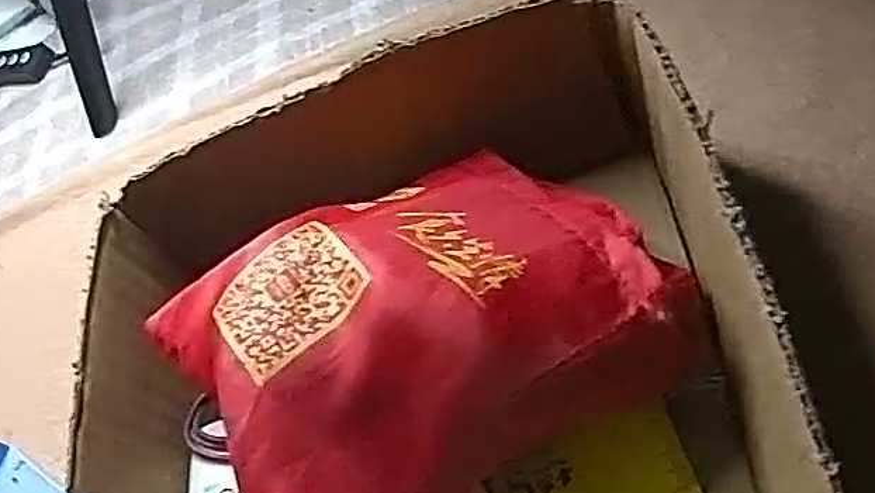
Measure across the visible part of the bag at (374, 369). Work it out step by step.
True size ≈ 10.6 cm
Endpoints: (232, 459), (623, 213)
Size in pixels = √((623 - 232)² + (459 - 213)²) = 462 px
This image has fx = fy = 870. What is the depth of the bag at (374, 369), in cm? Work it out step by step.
Depth = focal length · true size / size in pixels = 870 · 10.6 / 462 = 20.0 cm
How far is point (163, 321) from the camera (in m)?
0.239
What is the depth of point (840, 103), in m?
0.237
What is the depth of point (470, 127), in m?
0.247
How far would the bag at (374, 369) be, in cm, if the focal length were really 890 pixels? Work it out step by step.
Depth = focal length · true size / size in pixels = 890 · 10.6 / 462 = 20.4 cm
